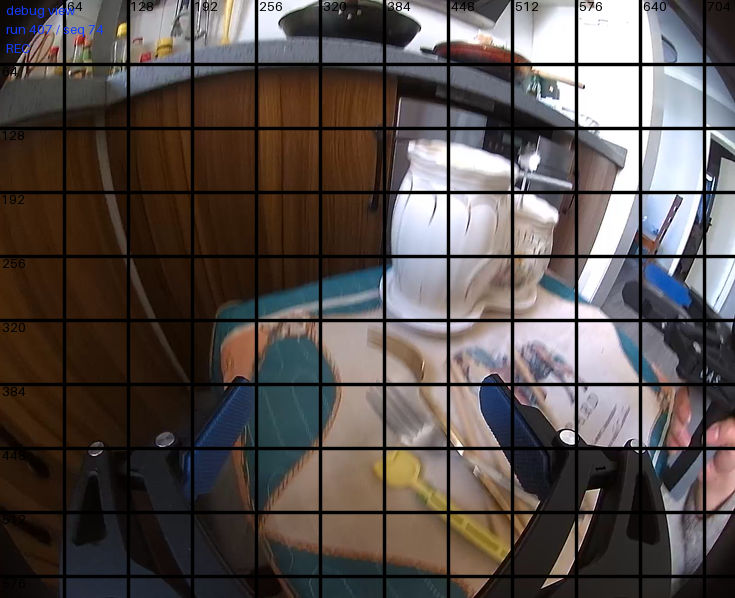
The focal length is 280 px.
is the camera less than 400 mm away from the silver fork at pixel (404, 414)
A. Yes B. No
A
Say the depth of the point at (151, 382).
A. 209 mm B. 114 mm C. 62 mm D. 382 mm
D
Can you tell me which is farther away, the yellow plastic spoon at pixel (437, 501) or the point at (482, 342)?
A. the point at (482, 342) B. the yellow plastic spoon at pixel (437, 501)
A
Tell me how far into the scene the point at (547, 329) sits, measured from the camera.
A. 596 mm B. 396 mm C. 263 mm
C
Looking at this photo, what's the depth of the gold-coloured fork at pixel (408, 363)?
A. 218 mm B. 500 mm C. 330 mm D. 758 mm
A
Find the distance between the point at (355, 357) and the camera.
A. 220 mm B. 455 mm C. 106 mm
A
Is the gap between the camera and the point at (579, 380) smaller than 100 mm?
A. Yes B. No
B
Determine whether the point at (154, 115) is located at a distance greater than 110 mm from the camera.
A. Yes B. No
A
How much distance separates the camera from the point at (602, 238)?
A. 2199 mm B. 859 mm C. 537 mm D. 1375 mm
B
